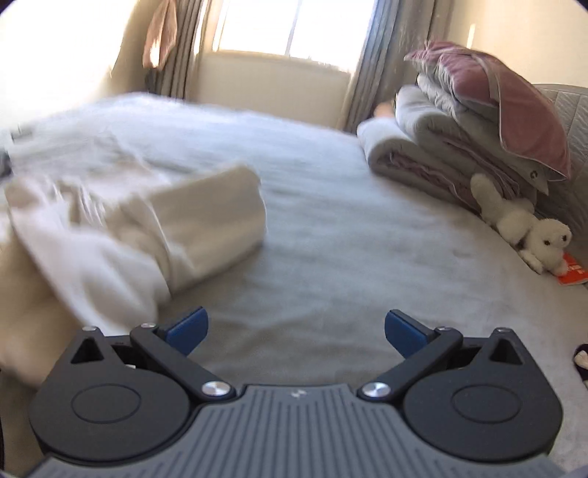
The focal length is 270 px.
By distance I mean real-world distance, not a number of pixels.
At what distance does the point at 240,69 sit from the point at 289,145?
1.927m

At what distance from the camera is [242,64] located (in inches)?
82.69

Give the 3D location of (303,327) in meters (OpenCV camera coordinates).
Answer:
(0.005, 0.063, 0.203)

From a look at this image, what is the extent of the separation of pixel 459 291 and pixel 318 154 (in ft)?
1.923

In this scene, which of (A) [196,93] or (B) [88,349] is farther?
(A) [196,93]

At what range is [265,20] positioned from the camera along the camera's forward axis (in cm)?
194.9

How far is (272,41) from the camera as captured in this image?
81.21 inches

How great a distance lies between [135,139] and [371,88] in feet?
6.798

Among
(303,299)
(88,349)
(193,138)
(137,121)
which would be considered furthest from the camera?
(137,121)

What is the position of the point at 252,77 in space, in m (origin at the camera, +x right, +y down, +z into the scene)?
(-0.405, -1.539, 2.157)

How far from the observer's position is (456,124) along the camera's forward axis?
0.585m

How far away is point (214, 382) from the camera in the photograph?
0.058 metres

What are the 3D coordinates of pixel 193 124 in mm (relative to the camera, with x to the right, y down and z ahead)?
(-367, -430, 866)

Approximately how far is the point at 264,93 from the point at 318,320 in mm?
2490

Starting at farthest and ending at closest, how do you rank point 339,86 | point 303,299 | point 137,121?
1. point 339,86
2. point 137,121
3. point 303,299

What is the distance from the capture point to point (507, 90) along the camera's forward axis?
0.414m

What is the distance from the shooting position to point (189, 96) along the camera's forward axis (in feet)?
7.110

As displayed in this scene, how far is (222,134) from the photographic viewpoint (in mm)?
777

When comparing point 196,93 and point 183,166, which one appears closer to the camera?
point 183,166

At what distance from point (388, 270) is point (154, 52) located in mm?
2543

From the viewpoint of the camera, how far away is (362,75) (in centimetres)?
194.9

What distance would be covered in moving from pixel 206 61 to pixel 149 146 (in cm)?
220.3

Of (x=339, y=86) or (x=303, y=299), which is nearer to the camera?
(x=303, y=299)
